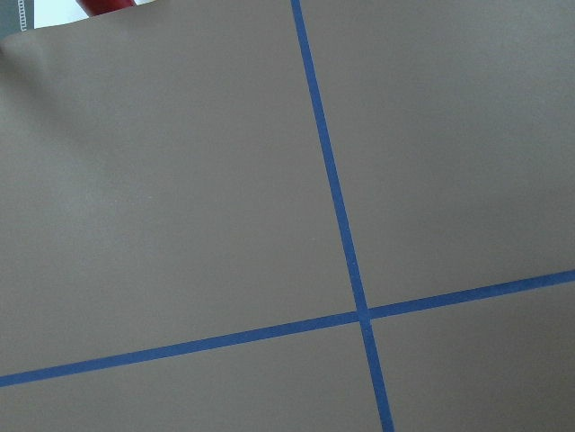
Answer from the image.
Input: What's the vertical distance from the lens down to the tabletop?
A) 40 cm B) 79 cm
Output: A) 40 cm
